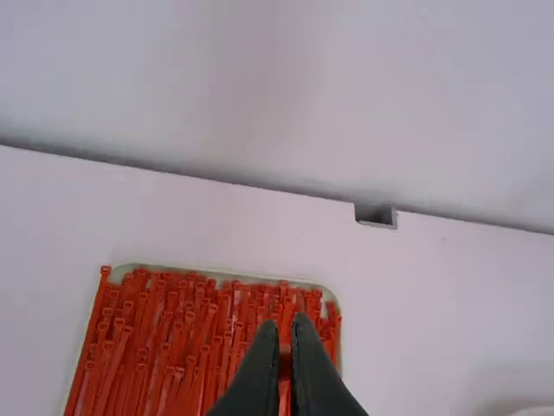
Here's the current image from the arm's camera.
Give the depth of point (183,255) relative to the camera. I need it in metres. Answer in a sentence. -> The z-distance from the camera to point (183,255) is 0.384 m.
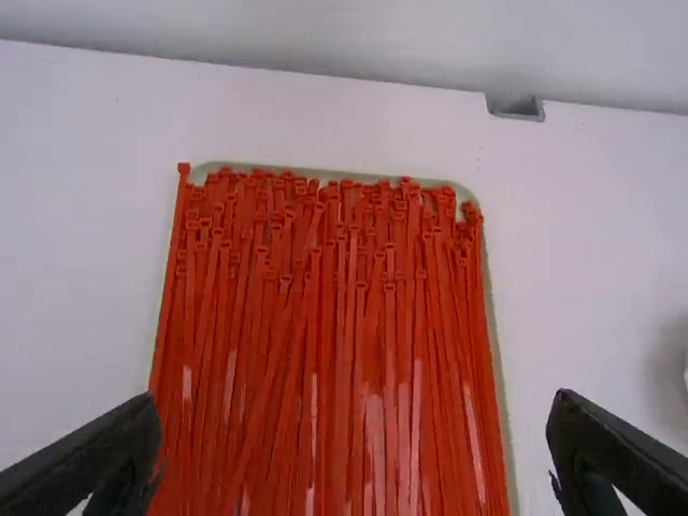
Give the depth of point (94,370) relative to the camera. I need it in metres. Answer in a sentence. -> The z-distance from the camera to point (94,370) is 0.290 m.
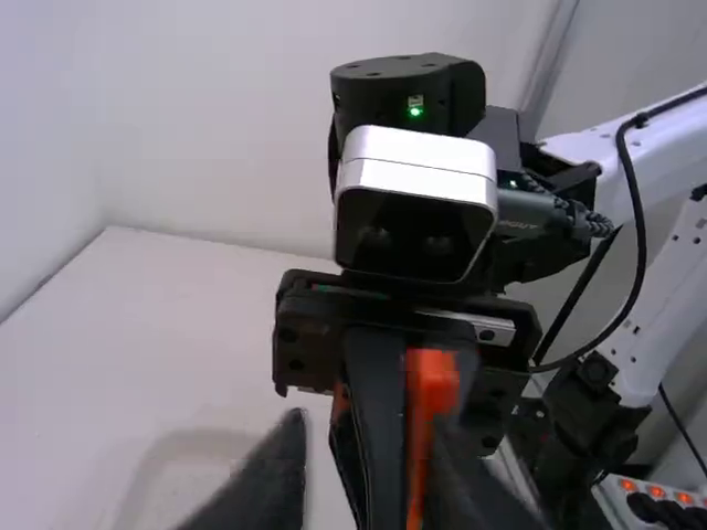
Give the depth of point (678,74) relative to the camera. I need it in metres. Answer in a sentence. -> The z-distance from the camera to point (678,74) is 0.797 m.
